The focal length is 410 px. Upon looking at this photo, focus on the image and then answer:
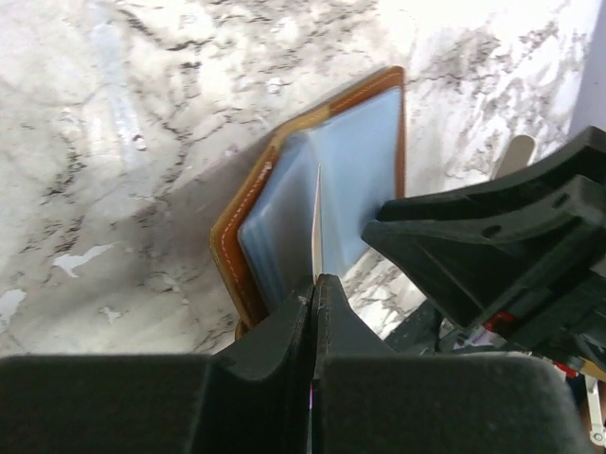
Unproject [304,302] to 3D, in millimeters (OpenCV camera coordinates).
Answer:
(1, 21, 113)

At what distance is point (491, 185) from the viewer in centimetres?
20.7

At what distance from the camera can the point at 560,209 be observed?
15.0 cm

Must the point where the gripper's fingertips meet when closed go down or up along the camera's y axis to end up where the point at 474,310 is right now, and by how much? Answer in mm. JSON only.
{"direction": "down", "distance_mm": 24}

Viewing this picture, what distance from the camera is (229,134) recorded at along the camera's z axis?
166 millimetres

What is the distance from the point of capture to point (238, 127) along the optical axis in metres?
0.167

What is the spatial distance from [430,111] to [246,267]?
183 mm

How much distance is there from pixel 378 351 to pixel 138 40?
11.8 cm

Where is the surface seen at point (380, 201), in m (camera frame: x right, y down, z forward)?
(0.047, -0.015, 0.246)

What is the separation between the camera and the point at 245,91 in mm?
164

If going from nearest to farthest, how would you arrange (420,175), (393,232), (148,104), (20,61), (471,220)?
(20,61) < (148,104) < (471,220) < (393,232) < (420,175)

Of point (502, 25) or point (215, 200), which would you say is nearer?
point (215, 200)

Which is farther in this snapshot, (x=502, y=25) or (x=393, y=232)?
(x=502, y=25)

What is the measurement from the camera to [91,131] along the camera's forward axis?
0.131 meters

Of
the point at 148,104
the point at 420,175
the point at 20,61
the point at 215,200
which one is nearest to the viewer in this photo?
the point at 20,61

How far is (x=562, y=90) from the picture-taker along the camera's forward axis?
468 millimetres

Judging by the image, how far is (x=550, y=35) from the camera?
38.2 cm

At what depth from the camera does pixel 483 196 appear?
0.207 m

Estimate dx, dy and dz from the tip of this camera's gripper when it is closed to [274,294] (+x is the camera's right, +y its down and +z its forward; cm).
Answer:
(-1.6, 0.5, 0.5)

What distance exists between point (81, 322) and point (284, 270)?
2.85 inches

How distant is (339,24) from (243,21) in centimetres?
5.3

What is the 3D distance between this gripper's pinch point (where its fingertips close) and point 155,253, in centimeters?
6.2

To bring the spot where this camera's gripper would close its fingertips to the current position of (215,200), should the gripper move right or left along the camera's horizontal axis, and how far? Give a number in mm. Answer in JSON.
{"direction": "left", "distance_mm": 41}

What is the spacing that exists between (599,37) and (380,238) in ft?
1.674

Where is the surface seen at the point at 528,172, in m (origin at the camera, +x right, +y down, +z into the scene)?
(0.112, -0.027, 0.195)

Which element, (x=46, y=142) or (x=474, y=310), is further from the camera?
(x=474, y=310)

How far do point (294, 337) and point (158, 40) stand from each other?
0.106 m
